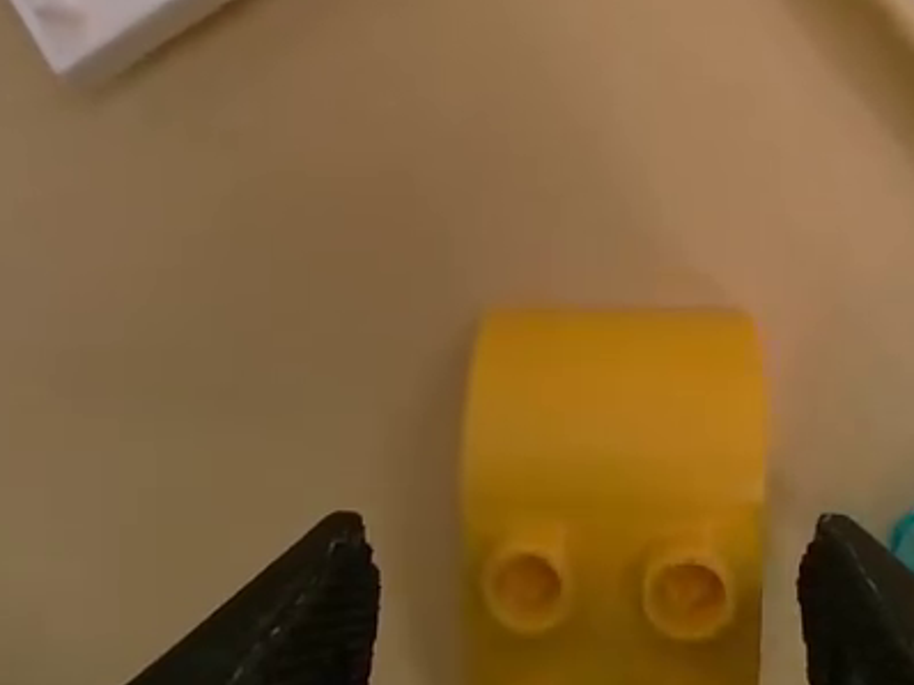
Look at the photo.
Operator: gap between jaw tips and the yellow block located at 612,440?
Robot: 1.9 cm
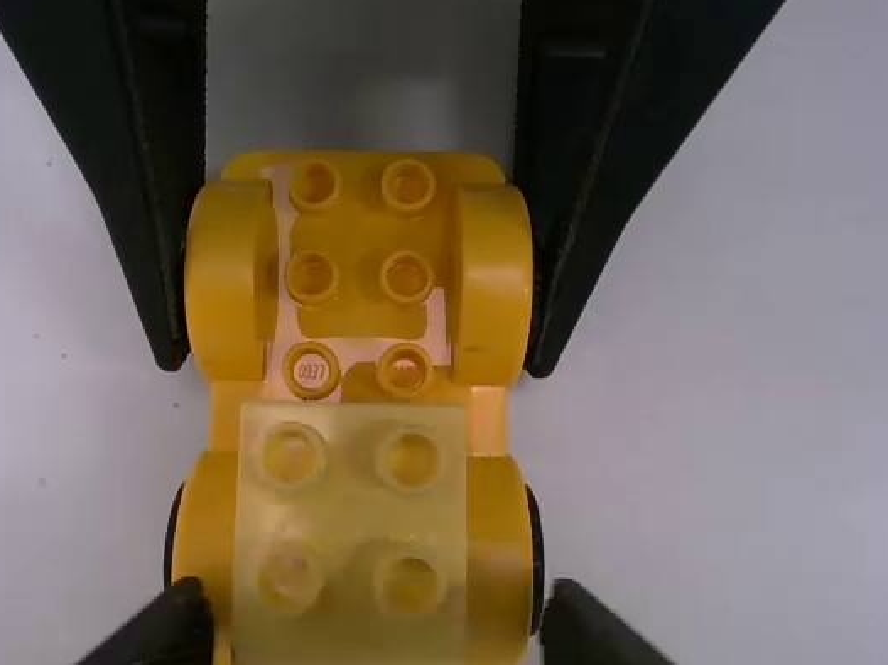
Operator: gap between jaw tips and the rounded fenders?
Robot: 5.3 cm
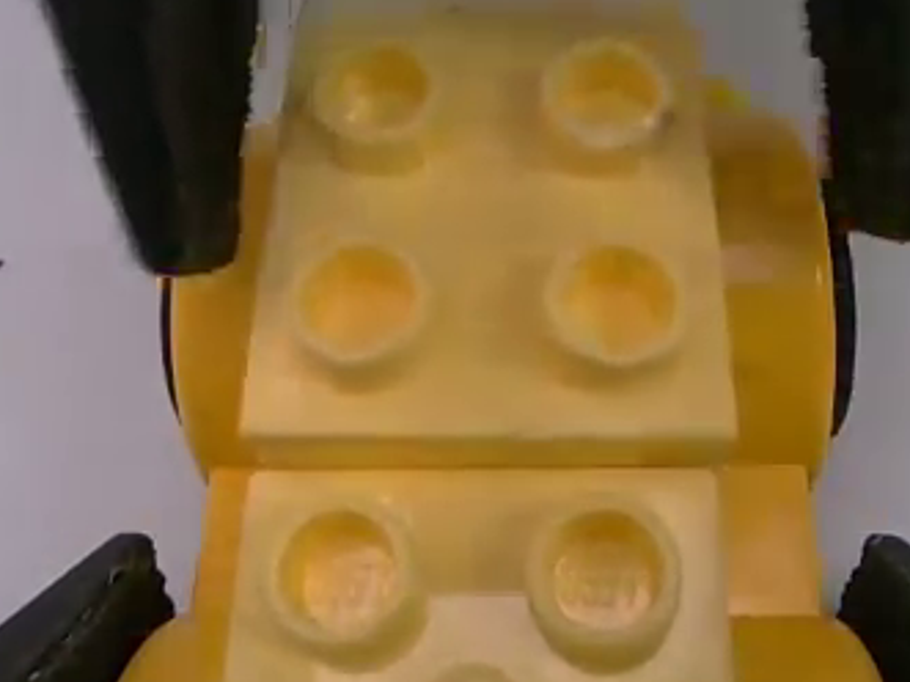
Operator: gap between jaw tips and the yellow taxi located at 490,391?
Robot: 3.2 cm
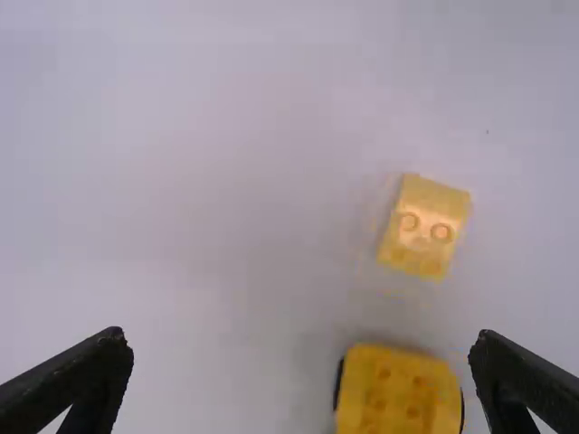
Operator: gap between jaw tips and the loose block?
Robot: 8.4 cm
